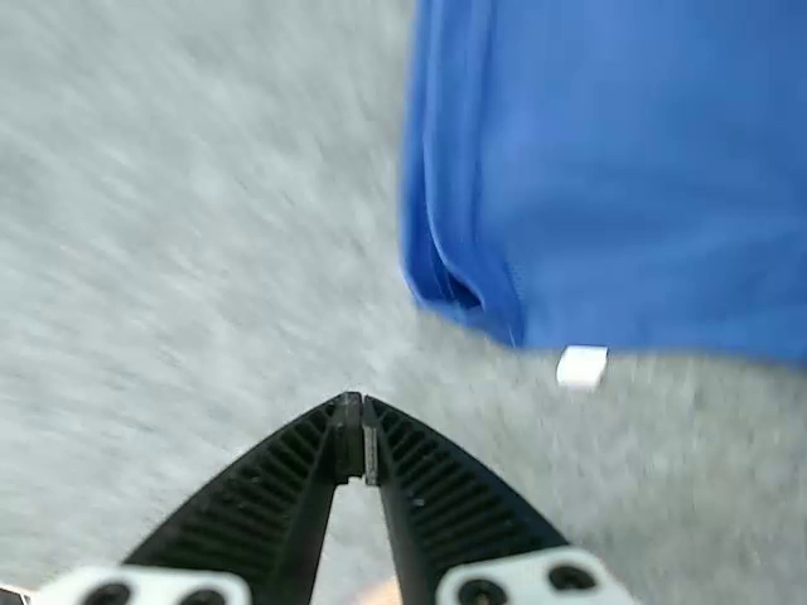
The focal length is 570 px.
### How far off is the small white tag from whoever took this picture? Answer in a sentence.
That's 8 inches.

